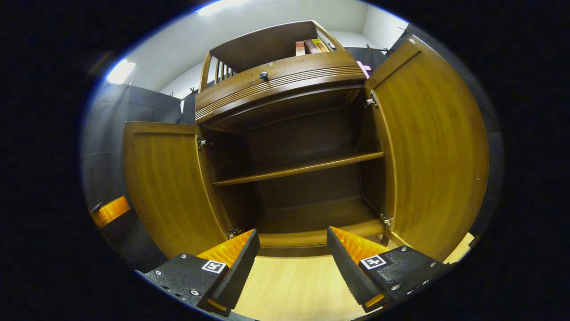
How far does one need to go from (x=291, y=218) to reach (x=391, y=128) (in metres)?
0.619

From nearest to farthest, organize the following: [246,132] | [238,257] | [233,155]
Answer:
[238,257] < [233,155] < [246,132]

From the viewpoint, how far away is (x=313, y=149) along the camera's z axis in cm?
72.8

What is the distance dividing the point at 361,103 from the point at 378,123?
0.398ft

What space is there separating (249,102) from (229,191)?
40.4cm

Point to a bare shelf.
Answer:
(303, 168)

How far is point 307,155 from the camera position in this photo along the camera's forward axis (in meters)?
0.736

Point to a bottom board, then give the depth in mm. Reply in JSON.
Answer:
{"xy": [311, 218], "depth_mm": 623}

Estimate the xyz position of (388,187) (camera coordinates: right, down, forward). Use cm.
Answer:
(30.0, 8.0, 33.9)

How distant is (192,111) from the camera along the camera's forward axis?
42.29 inches

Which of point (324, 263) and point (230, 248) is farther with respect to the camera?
point (324, 263)

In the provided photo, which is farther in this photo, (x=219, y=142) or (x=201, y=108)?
(x=219, y=142)

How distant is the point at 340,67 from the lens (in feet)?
1.005

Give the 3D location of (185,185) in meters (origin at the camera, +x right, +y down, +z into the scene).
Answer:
(-0.320, 0.078, 0.368)

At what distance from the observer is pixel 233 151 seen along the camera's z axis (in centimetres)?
64.9

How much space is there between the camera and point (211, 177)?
1.531 ft

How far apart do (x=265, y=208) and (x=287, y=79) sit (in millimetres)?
773

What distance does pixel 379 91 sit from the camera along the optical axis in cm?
25.5

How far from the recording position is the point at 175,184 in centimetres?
33.4
